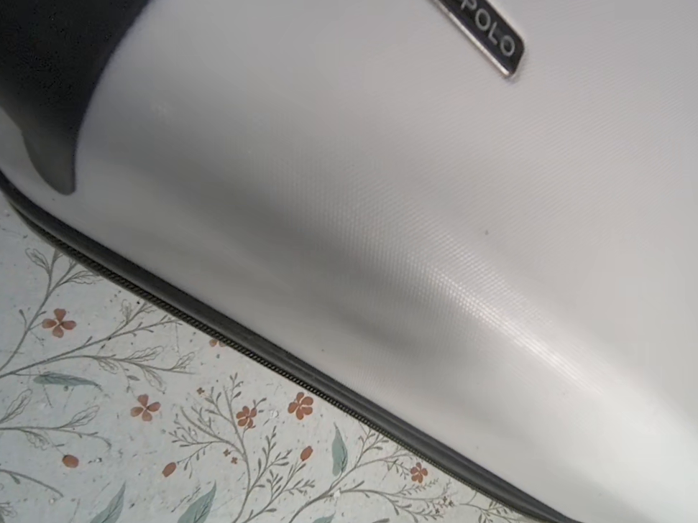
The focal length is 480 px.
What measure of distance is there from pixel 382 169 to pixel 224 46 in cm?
4.4

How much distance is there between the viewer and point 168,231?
128mm

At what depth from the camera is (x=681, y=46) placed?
0.601 ft

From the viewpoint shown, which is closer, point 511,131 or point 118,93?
point 118,93

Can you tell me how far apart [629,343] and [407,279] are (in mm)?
81

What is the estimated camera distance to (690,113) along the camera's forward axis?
18.1cm

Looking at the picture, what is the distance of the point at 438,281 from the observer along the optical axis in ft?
0.423

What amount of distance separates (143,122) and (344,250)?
0.052 metres

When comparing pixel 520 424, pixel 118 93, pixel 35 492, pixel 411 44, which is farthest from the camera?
pixel 35 492

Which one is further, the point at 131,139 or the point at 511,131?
the point at 511,131

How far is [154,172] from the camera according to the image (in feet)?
0.383

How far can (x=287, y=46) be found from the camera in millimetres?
116

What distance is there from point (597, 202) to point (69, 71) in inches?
5.75

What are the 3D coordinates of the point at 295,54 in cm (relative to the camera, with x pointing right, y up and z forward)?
(-1.2, 4.5, 11.7)

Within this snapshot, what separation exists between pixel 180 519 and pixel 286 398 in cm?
8.8

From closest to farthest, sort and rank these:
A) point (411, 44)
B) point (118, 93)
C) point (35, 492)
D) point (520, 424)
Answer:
1. point (118, 93)
2. point (411, 44)
3. point (520, 424)
4. point (35, 492)

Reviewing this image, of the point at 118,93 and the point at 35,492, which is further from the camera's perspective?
the point at 35,492

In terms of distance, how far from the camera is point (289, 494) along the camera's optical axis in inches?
12.15

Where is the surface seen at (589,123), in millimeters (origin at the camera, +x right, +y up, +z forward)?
(79, 42, 155)

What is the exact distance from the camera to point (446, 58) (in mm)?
134

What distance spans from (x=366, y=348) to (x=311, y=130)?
60 mm

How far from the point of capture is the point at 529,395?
14.4cm

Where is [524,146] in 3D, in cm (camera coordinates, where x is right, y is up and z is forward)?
(5.3, 3.2, 14.2)
